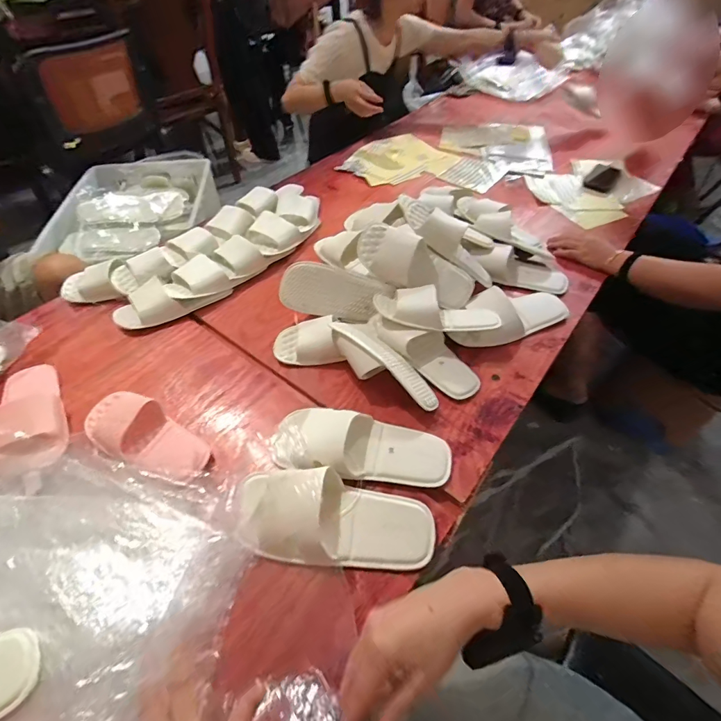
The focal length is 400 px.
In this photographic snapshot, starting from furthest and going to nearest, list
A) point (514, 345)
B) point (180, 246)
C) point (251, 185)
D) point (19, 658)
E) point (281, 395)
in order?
point (251, 185) → point (180, 246) → point (514, 345) → point (281, 395) → point (19, 658)

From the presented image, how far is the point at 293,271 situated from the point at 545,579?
1.967ft

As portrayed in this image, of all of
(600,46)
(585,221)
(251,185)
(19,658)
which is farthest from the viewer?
(251,185)

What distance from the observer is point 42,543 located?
20.35 inches

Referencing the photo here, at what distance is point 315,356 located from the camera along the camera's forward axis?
704mm

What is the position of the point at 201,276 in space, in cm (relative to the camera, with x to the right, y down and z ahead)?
(-32.2, -16.9, 79.9)

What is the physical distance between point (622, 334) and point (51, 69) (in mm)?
2074

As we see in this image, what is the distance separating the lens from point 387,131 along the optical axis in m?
1.40

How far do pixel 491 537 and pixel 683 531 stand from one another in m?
0.48

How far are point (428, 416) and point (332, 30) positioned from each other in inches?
42.40

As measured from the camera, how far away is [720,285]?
28.15 inches

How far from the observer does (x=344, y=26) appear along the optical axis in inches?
41.07

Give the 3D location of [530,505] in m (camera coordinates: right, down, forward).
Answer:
(0.458, 0.391, 1.066)

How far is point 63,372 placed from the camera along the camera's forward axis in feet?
2.27

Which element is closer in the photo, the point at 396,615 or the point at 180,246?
the point at 396,615

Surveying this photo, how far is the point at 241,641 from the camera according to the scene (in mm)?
469

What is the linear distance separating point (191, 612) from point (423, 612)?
0.992 feet

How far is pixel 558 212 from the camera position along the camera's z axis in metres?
1.01

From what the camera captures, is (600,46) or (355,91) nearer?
(355,91)

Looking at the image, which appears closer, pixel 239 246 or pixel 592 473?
pixel 239 246

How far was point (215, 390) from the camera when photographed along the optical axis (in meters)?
0.70

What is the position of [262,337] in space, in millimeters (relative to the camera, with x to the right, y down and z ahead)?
(-190, -44, 766)

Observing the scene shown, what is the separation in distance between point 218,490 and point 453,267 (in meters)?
0.55
